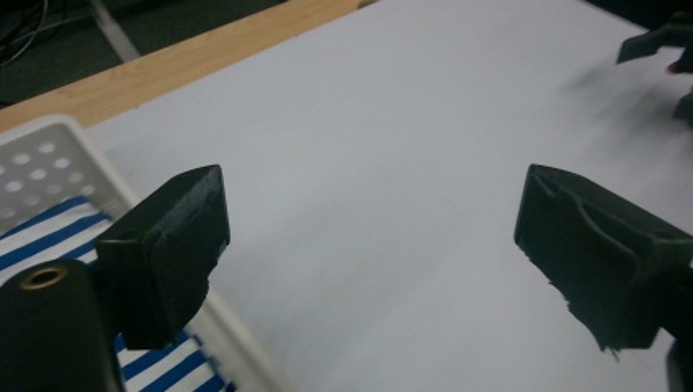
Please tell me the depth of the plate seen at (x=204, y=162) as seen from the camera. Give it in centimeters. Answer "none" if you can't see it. none
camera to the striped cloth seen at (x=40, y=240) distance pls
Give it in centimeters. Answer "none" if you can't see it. 24.7
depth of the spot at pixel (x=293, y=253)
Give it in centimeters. 27.6
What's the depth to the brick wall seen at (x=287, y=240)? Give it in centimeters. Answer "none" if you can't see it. none
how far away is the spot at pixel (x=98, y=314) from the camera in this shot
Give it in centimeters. 5.3
